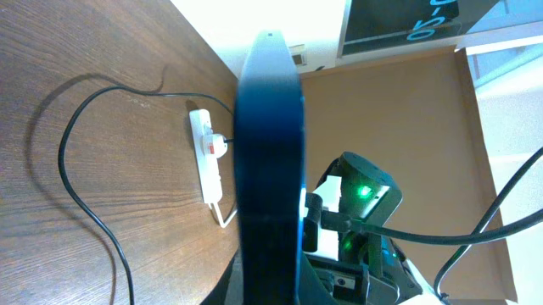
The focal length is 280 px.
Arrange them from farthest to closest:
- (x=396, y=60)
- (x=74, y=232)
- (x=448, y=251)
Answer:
1. (x=396, y=60)
2. (x=448, y=251)
3. (x=74, y=232)

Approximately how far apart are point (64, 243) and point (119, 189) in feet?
0.307

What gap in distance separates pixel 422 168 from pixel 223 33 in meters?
0.749

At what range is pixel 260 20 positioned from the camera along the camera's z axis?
0.676m

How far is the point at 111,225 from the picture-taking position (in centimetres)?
33.4

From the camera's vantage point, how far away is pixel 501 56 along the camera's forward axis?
1540mm

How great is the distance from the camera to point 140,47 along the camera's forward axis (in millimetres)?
440

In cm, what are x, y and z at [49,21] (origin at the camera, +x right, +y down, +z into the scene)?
(-23.3, -13.8, 28.6)

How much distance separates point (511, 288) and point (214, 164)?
950 millimetres

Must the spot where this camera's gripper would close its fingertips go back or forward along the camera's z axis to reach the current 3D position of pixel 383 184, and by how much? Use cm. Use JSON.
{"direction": "forward", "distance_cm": 16.3}

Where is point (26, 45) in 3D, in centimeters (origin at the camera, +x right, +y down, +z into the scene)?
(-23.3, -10.3, 26.0)

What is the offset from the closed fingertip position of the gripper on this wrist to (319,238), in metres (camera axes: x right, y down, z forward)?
(0.037, 0.032, 0.116)

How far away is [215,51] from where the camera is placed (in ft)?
2.602

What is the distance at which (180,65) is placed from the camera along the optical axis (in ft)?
1.874

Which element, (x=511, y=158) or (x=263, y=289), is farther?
(x=511, y=158)

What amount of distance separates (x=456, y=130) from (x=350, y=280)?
2.955 ft

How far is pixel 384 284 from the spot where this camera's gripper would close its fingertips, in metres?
0.217

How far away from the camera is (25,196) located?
242 millimetres

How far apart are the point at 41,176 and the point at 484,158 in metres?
1.067

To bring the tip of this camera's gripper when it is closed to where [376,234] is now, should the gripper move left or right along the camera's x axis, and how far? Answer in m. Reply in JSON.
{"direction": "right", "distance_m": 0.103}

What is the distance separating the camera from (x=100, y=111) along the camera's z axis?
0.340m

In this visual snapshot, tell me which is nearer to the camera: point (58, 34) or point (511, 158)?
point (58, 34)

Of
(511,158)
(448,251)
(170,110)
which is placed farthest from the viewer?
(511,158)

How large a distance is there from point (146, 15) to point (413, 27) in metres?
0.780

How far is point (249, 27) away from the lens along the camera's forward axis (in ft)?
2.291

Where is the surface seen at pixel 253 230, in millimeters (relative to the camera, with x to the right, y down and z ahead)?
(-4, 15, 55)

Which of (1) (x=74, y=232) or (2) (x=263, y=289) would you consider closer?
(2) (x=263, y=289)
